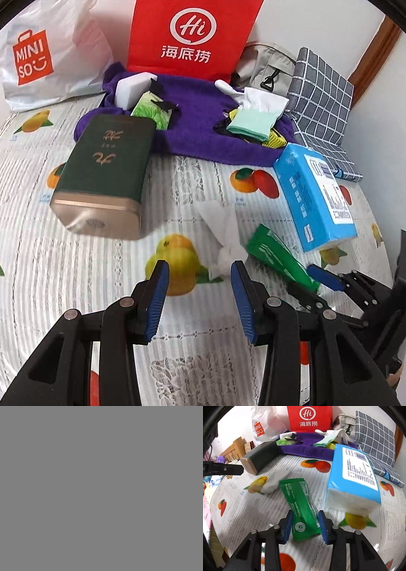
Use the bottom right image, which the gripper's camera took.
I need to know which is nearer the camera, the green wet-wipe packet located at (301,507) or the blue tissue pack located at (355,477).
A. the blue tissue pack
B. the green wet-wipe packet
A.
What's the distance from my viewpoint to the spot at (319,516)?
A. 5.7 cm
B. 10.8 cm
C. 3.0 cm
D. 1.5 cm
B.
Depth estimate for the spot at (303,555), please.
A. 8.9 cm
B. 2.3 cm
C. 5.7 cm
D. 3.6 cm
A.
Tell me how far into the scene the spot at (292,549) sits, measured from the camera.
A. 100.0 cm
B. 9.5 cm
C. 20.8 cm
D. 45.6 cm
B.
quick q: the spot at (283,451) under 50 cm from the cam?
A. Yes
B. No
A.
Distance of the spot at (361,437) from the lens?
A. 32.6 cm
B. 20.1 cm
B.
